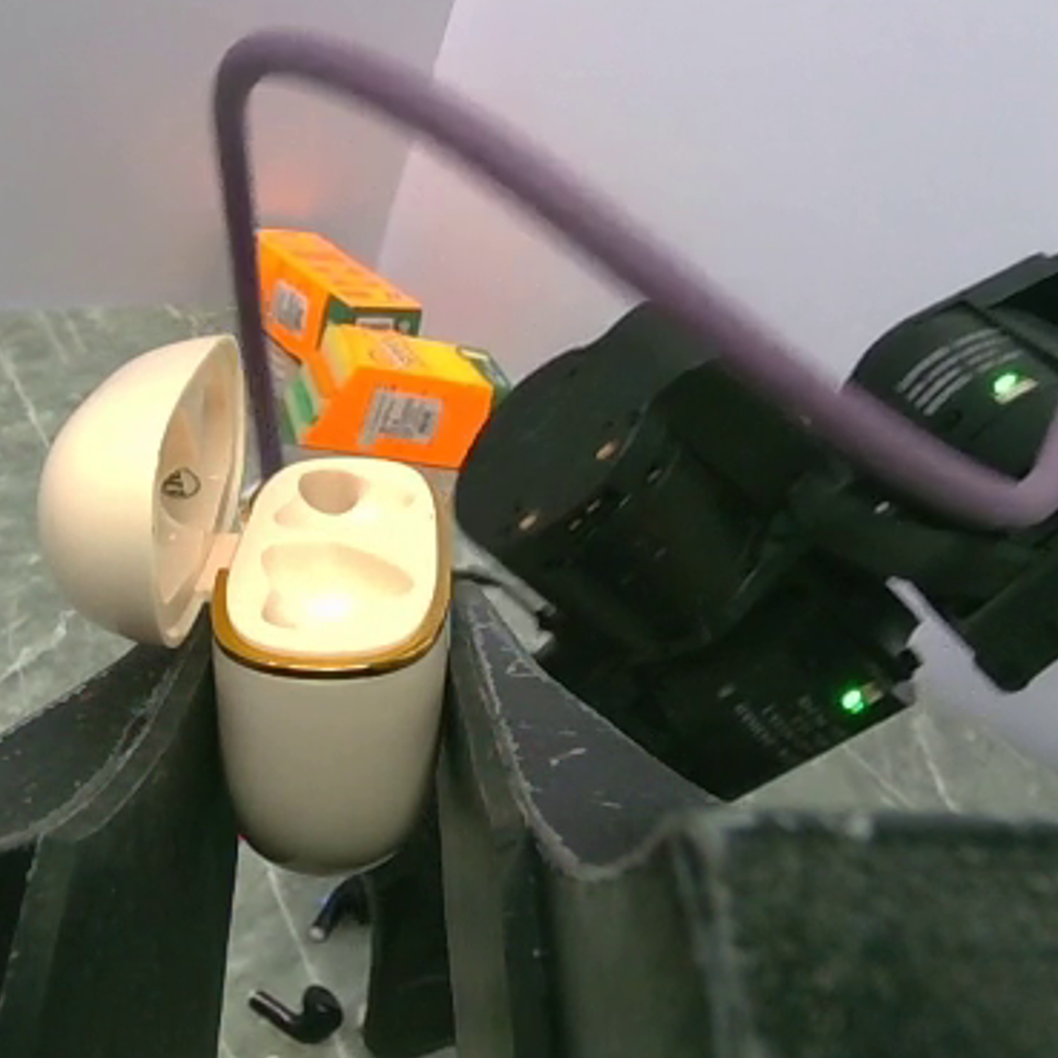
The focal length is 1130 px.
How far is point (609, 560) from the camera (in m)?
0.237
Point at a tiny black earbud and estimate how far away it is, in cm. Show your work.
Location: (319, 1019)
Edge pixels: (256, 1014), (342, 1014)
Span in pixels = 342 - 256 = 86 px
True span ≈ 2.9 cm
Depth = focal length · true span / span in pixels = 1130 · 2.9 / 86 = 38.1 cm
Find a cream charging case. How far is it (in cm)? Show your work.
Location: (325, 592)
Edge pixels: (121, 368), (429, 785)
Span in pixels = √((429 - 121)² + (785 - 368)²) = 518 px
True span ≈ 5.1 cm
Depth = focal length · true span / span in pixels = 1130 · 5.1 / 518 = 11.1 cm
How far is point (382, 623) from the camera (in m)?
0.105
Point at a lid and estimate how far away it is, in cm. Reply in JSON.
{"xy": [147, 463], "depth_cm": 9.8}
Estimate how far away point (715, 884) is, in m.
0.033
